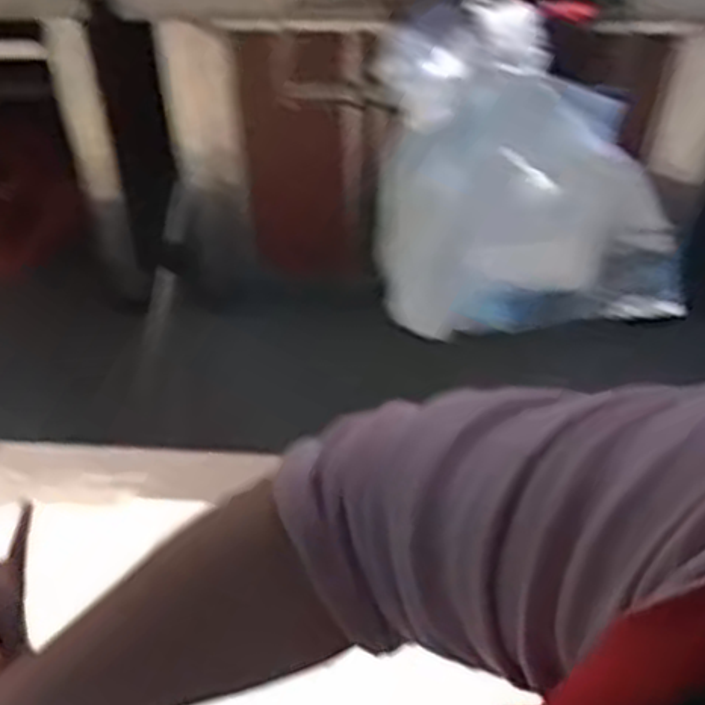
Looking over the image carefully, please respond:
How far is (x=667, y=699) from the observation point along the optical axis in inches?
10.58

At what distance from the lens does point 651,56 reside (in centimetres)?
152.5

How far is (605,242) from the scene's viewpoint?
56.00 inches

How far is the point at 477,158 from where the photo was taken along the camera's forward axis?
1.379 m

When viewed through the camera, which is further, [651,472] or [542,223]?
[542,223]

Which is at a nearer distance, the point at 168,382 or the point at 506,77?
the point at 506,77

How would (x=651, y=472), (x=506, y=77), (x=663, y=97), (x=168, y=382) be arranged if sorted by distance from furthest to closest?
1. (x=168, y=382)
2. (x=663, y=97)
3. (x=506, y=77)
4. (x=651, y=472)

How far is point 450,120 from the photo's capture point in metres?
1.379

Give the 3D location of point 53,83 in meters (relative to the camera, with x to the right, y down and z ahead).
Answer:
(-0.416, -0.373, 1.593)

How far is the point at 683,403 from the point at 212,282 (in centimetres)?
167.1

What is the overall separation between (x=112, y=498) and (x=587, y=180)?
0.841 metres

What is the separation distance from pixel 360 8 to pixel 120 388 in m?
1.126

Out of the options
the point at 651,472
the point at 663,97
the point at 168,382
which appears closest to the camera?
the point at 651,472

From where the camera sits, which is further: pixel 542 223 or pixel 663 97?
pixel 663 97

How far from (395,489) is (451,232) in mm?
1131

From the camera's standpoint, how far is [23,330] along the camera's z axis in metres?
2.174

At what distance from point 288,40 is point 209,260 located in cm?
57.9

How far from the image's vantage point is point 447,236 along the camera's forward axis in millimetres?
1536

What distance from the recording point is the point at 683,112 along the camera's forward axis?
5.661 feet

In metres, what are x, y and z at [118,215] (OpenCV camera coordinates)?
(-0.383, -0.223, 1.867)

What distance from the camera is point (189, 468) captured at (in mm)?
1754

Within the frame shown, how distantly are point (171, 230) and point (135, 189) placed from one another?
113 millimetres

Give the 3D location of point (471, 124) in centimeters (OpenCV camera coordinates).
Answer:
(13.7, -26.5, 137.2)
